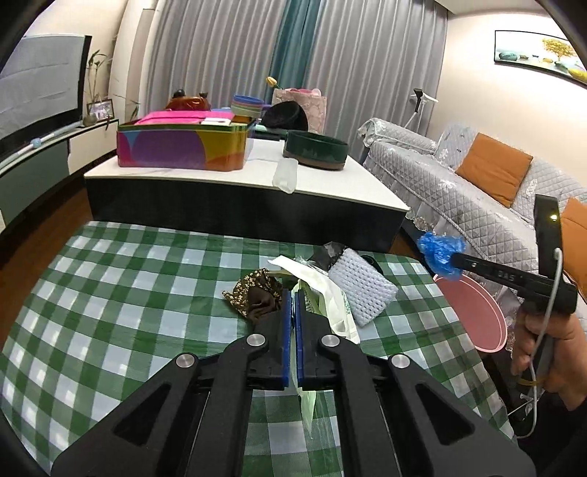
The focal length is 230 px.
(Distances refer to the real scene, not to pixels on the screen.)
| the spot at pixel (285, 379) distance from the spot at pixel (207, 311) | 20.7cm |
| which nearer the spot at pixel (198, 371) or the spot at pixel (207, 311) | the spot at pixel (198, 371) |
| the spot at pixel (398, 366) depth (from camera) | 6.2cm |
| depth at the spot at pixel (115, 348) | 16.4cm |
